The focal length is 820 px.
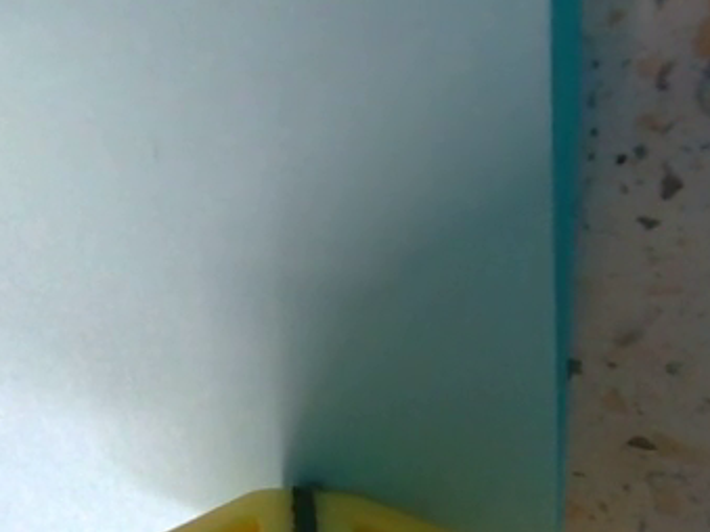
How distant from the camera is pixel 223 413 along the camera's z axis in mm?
90

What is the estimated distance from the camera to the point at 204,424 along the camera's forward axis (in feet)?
0.302

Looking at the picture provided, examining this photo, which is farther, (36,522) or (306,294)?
(36,522)

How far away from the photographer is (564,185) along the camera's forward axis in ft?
0.217

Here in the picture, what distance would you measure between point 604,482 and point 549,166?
3.1 cm

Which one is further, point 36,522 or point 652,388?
point 36,522

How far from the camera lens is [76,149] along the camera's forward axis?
0.081 m

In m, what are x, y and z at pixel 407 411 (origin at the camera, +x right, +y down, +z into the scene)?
(0.005, 0.014, 0.081)

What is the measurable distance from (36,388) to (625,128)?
0.075 m

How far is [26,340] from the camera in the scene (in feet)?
0.319

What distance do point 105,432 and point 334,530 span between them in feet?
0.111

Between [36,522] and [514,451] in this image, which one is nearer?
[514,451]

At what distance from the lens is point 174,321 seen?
87mm

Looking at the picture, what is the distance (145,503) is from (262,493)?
21 millimetres

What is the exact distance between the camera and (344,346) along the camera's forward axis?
0.080 meters

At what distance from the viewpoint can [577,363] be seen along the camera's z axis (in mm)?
73

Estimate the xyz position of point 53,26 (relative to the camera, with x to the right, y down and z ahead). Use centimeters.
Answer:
(-2.9, -2.3, 7.5)

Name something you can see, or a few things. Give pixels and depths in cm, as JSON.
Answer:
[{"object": "paper", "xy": [216, 139], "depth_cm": 7.5}]
